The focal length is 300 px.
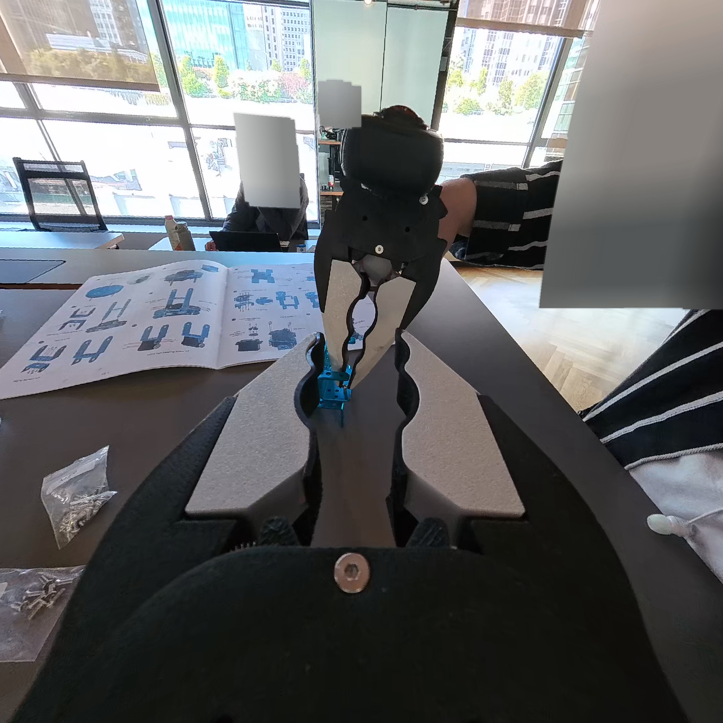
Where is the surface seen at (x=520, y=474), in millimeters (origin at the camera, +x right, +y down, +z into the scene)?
(37, 26, 70)

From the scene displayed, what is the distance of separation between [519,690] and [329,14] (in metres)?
3.045

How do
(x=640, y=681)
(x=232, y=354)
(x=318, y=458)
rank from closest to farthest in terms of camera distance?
1. (x=640, y=681)
2. (x=318, y=458)
3. (x=232, y=354)

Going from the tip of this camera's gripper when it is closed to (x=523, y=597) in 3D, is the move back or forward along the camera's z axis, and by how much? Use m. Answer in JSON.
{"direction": "back", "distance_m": 0.106}

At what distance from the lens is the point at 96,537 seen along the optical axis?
0.189 m

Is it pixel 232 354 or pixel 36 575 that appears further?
pixel 232 354

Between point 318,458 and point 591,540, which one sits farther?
point 318,458

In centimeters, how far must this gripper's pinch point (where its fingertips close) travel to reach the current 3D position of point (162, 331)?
29.9

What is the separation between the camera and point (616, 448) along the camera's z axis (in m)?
0.258

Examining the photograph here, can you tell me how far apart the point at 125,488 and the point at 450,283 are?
1.636 feet

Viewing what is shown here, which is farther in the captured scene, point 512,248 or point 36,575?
point 512,248

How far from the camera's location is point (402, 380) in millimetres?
107

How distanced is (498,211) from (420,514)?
0.295m

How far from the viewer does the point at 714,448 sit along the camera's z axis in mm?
193

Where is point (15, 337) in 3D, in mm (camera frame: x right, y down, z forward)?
(-396, -27, 347)

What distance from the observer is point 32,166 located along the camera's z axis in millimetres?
2002

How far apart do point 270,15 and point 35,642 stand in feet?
12.144

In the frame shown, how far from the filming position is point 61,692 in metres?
0.042

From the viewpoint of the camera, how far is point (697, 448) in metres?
0.203

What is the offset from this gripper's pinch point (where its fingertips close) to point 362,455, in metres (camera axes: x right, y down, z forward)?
(0.001, 0.090, 0.092)

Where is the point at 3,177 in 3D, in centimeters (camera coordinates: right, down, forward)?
(-339.9, -174.5, 287.8)

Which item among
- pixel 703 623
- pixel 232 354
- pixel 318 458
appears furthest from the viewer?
pixel 232 354

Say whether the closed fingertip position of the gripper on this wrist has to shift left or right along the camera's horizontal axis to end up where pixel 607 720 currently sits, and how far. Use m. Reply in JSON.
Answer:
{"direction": "right", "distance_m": 0.030}

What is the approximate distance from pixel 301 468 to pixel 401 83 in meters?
3.021

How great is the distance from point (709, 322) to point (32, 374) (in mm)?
585

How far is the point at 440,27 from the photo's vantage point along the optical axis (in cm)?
209.0

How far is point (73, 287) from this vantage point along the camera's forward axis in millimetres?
462
